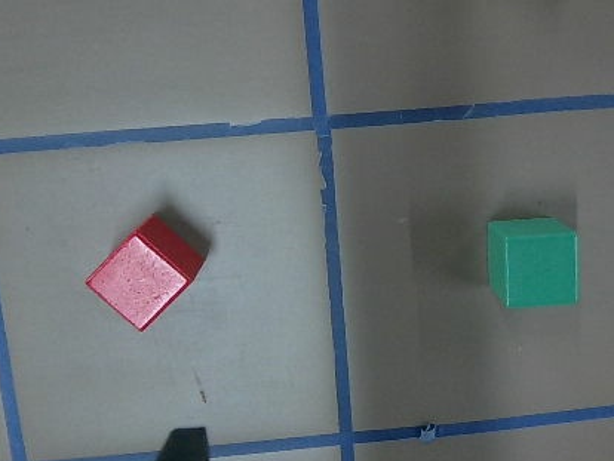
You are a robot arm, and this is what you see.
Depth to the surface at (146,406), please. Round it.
52 cm
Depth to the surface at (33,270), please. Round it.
50 cm
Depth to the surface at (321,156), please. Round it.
48 cm
